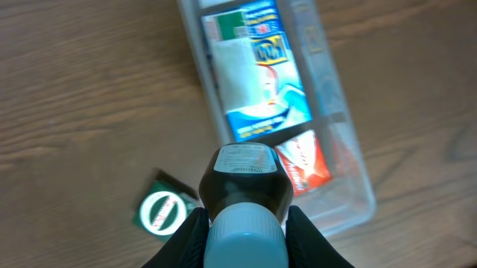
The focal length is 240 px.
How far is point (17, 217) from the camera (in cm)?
32.4
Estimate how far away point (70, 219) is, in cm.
32.7
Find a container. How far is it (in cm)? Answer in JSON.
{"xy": [279, 24], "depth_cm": 31.3}
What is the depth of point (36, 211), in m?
0.326
